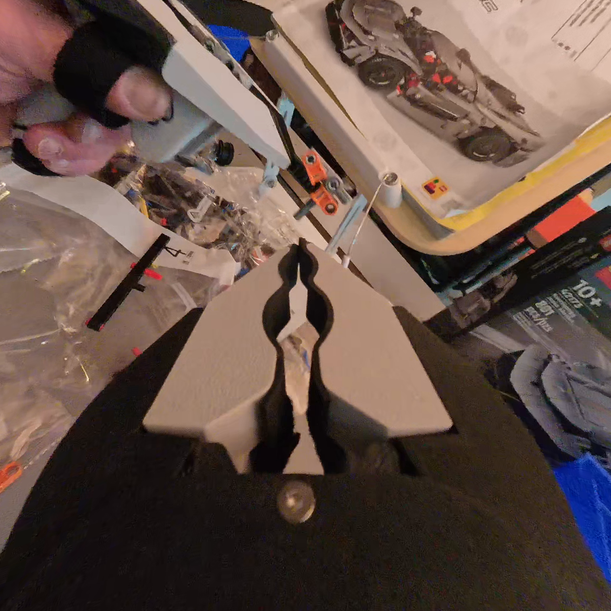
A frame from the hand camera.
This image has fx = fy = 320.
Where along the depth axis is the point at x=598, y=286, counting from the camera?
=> 0.331 m.
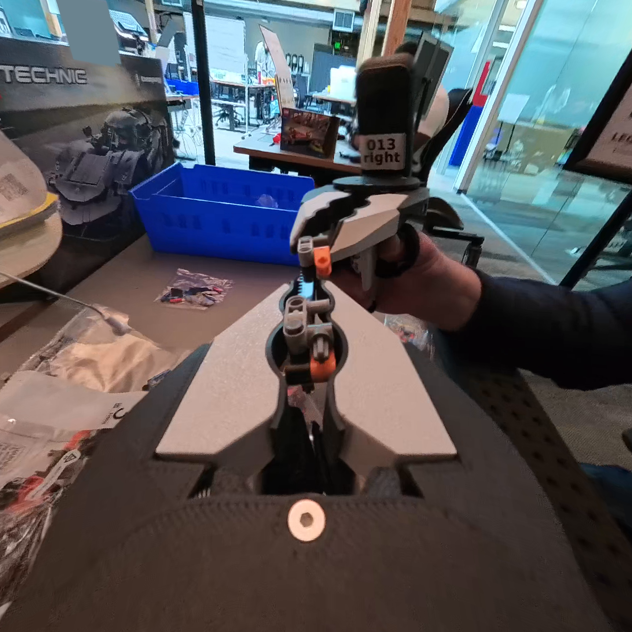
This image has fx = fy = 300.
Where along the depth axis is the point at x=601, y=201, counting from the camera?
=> 3.193 m.
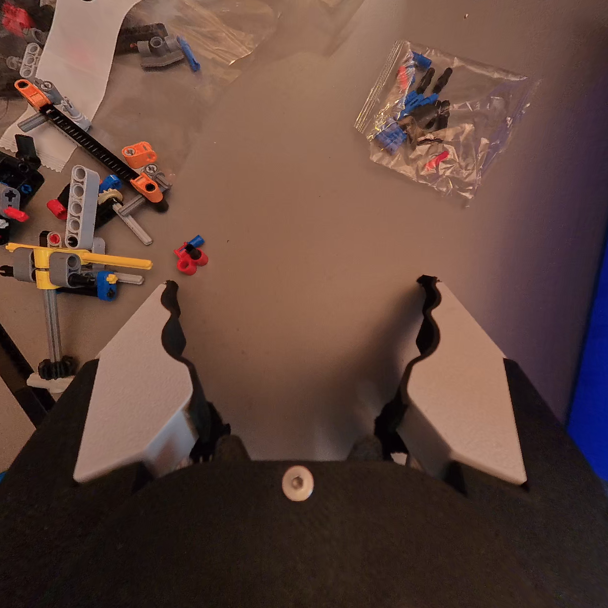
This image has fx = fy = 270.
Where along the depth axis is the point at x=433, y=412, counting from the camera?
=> 0.067 m.
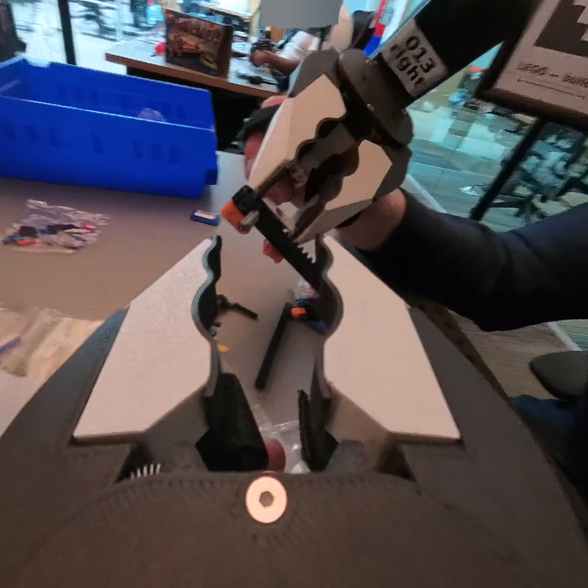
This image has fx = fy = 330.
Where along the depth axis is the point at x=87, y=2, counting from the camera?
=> 3.959 m.
